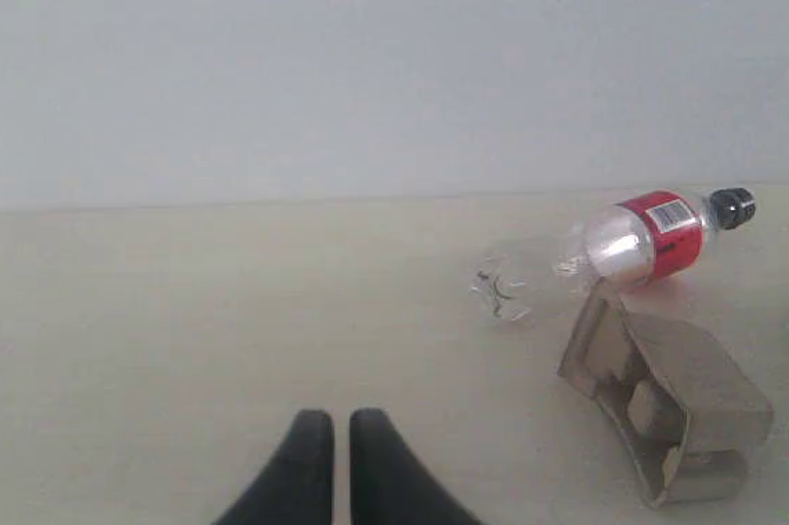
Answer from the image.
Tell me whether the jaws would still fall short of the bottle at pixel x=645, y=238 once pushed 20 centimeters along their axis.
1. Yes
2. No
1. Yes

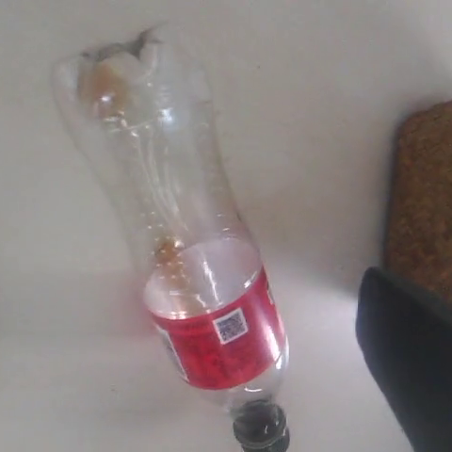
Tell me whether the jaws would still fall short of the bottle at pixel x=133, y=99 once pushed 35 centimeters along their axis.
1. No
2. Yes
1. No

